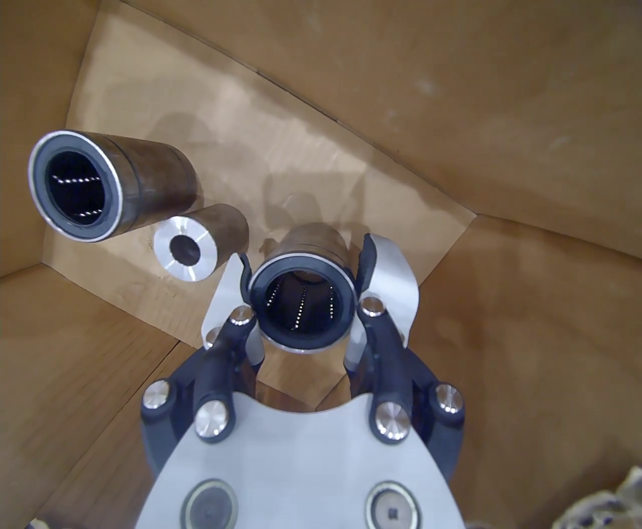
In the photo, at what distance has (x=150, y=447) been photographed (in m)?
0.06

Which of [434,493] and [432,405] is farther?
[432,405]

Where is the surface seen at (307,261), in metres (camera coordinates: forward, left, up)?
(0.098, 0.002, -0.003)

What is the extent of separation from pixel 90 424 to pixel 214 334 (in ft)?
0.42

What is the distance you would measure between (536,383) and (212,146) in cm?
20.8

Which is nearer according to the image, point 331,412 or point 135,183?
point 331,412

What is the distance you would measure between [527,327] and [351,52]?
12.1 centimetres

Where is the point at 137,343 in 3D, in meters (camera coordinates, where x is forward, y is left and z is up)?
(0.188, 0.140, -0.073)

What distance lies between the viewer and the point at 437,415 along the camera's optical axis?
0.06 meters

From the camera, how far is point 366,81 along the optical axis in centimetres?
7.7

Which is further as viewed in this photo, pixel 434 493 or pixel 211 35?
pixel 211 35

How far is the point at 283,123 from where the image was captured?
15.1cm

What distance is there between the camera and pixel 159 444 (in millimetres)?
61

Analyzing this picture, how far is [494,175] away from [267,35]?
0.10 meters

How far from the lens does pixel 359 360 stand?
8.8cm

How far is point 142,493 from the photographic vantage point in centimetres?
11.7

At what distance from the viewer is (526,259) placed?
0.356 feet
